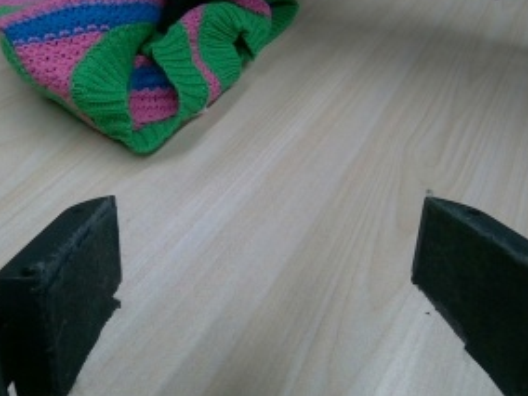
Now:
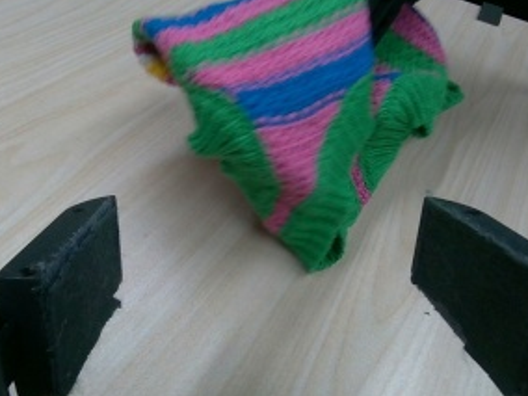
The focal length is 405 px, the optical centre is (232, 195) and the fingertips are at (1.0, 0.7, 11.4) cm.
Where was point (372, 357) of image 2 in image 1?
[368, 346]
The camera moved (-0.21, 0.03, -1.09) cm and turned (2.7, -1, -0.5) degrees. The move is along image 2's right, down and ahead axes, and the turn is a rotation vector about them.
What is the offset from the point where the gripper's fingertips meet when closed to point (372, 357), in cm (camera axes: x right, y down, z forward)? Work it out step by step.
Same point in image 1: (368, 346)
Lens distortion: small
Without the rotation = (368, 346) rotated by (-2.7, 1, 0.5) degrees = (377, 370)
Disparity in y = 370 - 357 = 13 px
Pixels from centre = 370 - 195 = 175 px
Depth = (focal length * move down - pixels from centre * move ahead) / disparity = (405 * 0.03 - 175 * (-1.09)) / 13 = (12.15 - (-190.75)) / 13 = 202.9 / 13 = 15.6 cm
Right of the camera = (x - centre x) * depth / focal length = (372 - 232) * 15.6 / 405 = 5.4 cm
Down from the camera = (y - centre y) * depth / focal length = (357 - 195) * 15.6 / 405 = 6.2 cm
From the fingertips = (right, down, depth) - fingertips = (5.4, 6.2, 15.6) - (1.0, 0.7, 11.4) = (4.4, 5.5, 4.2) cm
Would closing now pinch that exact spot? no
